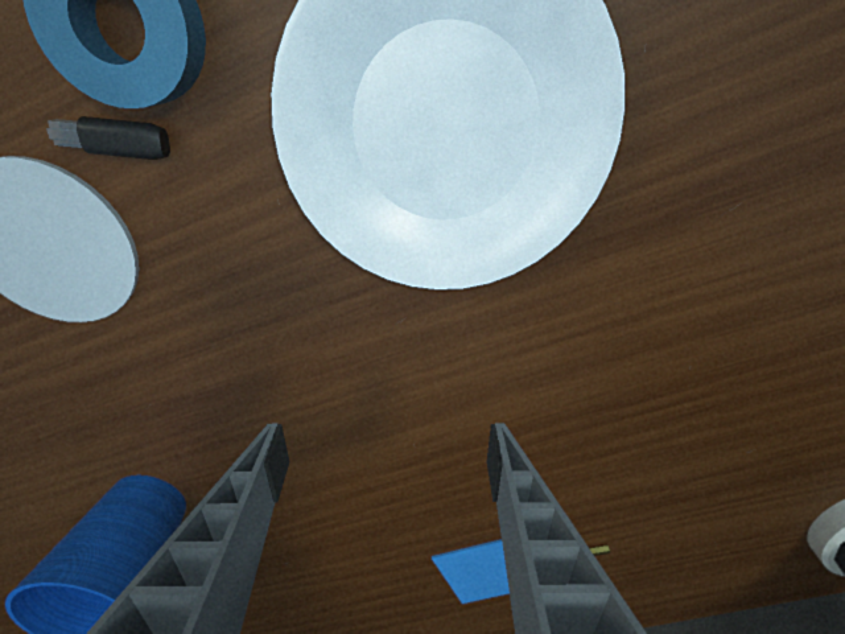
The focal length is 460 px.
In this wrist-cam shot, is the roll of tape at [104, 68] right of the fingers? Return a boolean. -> False
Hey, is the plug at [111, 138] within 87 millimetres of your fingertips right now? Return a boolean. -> False
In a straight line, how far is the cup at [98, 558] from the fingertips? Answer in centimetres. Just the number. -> 27.4
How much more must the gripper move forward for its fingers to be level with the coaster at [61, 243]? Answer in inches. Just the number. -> 5.6
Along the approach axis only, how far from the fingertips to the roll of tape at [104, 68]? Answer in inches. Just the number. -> 5.1
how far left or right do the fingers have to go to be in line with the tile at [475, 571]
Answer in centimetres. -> right 6.1
